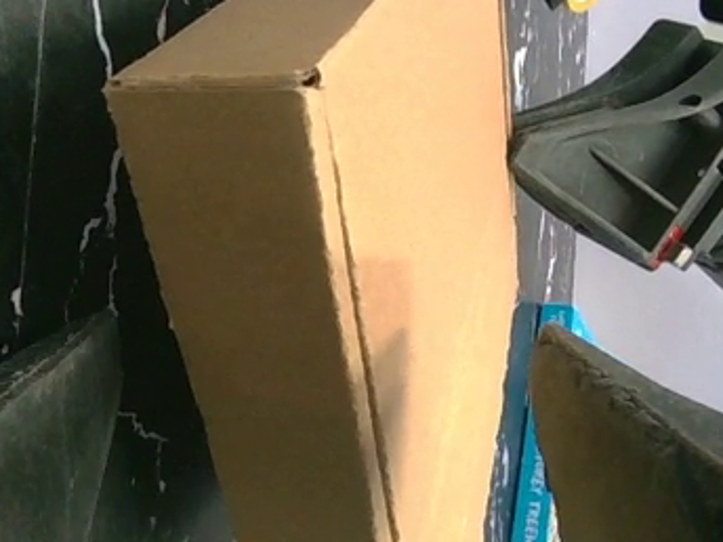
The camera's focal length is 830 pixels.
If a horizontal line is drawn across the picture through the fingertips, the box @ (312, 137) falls above it.
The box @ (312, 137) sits 5cm from the gripper's fingertips.
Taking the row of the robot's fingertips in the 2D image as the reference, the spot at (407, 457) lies below it.
